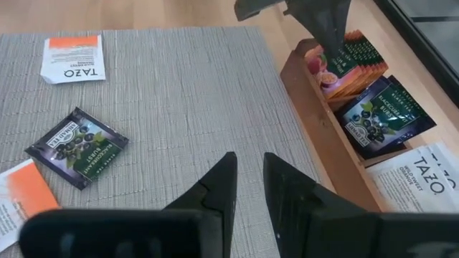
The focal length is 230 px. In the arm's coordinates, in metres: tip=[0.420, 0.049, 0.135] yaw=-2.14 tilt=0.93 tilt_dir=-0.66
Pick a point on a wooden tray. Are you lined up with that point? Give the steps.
Wooden tray: at (345, 165)
Spot straight below the gripper: (222, 225)
Gap right in the picture: about 0.126 m
Gap up in the picture: about 0.058 m
Picture right, in the arm's axes = (cos(yaw), sin(yaw)) = (cos(-2.14), sin(-2.14)) = (-0.539, -0.842)
Picture up, in the arm's axes = (-sin(yaw), cos(yaw)) = (0.842, -0.539)
Move = gap right * picture right + gap up * picture up = 0.126 * (-0.539, -0.842) + 0.058 * (0.842, -0.539) = (-0.019, -0.137) m
New position = tip + move = (0.420, 0.049) + (-0.019, -0.137) = (0.401, -0.088) m
Distance to move = sqrt((-0.019)^2 + (-0.137)^2) = 0.138 m
Lined up (within 0.02 m)? 0.138 >= 0.02, so no
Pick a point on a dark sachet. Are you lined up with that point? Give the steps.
Dark sachet: at (79, 147)
Spot straight below the gripper: (222, 225)
Gap right in the picture: about -0.149 m
Gap up in the picture: about 0.067 m
Picture right, in the arm's axes = (cos(yaw), sin(yaw)) = (cos(-2.14), sin(-2.14)) = (-0.539, -0.842)
Picture up, in the arm's axes = (-sin(yaw), cos(yaw)) = (0.842, -0.539)
Move = gap right * picture right + gap up * picture up = -0.149 * (-0.539, -0.842) + 0.067 * (0.842, -0.539) = (0.137, 0.089) m
New position = tip + move = (0.420, 0.049) + (0.137, 0.089) = (0.557, 0.138) m
Distance to move = sqrt(0.137^2 + 0.089^2) = 0.163 m
Lined up (within 0.02 m)? 0.163 >= 0.02, so no
